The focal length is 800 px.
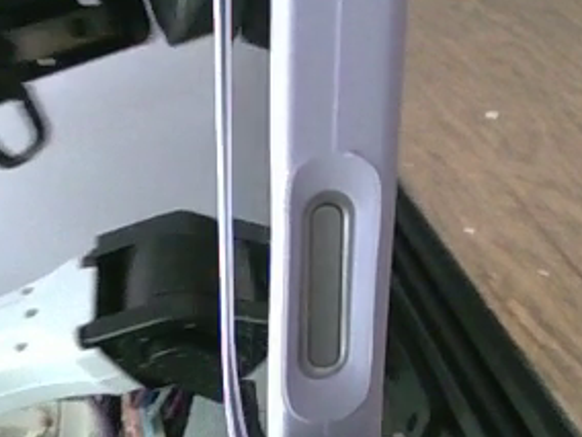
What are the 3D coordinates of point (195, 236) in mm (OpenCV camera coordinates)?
(-49, 9, 414)

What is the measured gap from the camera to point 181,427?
873 mm

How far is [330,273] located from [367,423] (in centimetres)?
1.6

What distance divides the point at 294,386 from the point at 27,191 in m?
0.680

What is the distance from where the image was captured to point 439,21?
436 mm

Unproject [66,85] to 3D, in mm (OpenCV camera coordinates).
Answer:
(-187, -111, 672)

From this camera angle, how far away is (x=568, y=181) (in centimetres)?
31.1

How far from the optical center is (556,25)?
1.089 ft

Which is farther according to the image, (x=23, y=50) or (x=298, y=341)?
(x=23, y=50)

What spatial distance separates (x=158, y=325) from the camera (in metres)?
0.381

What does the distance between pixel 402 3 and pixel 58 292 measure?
373 millimetres

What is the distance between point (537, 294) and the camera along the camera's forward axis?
1.049 feet

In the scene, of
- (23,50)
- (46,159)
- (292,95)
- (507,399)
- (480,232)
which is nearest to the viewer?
(292,95)

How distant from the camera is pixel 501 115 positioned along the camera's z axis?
14.34 inches

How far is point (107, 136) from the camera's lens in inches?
27.79

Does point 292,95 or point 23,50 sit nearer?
point 292,95

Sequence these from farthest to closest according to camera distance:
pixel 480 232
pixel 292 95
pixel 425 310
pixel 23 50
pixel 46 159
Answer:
pixel 46 159, pixel 425 310, pixel 480 232, pixel 23 50, pixel 292 95

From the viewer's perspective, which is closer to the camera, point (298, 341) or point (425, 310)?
point (298, 341)

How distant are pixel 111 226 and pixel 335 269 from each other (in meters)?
0.702

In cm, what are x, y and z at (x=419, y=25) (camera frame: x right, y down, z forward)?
(7.4, -11.1, 45.8)

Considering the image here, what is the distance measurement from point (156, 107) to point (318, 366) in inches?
25.36

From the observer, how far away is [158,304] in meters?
0.384

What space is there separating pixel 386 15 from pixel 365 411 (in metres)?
0.038
